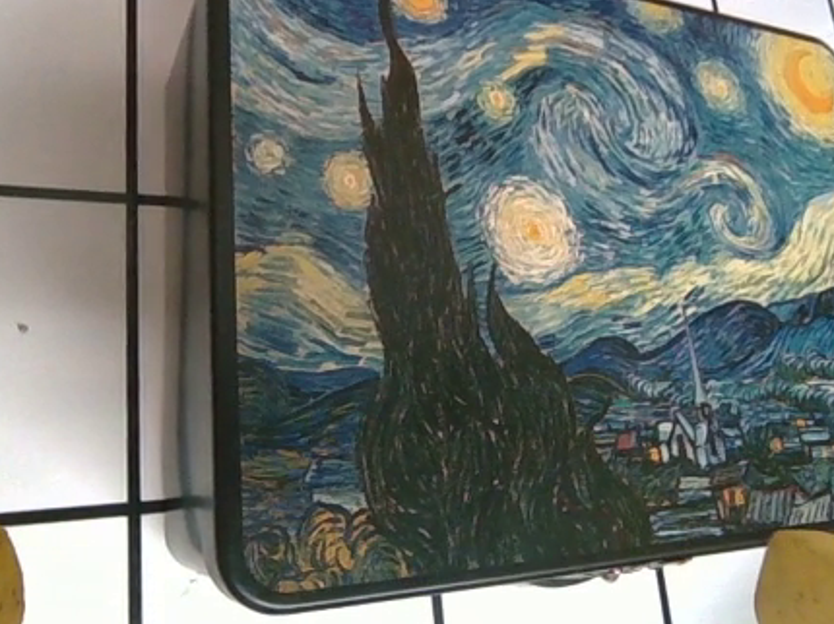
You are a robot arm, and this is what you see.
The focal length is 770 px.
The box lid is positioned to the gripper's right.
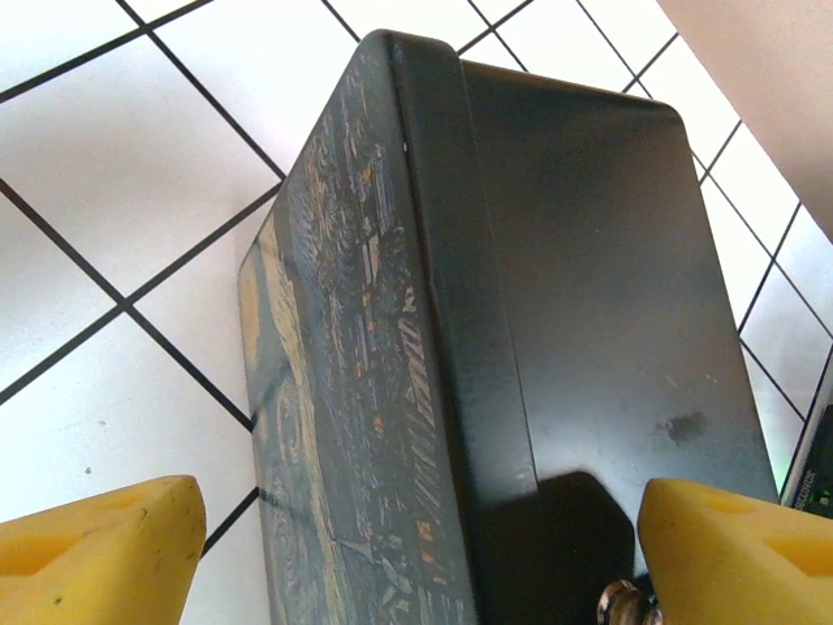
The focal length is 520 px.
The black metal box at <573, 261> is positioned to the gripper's right.
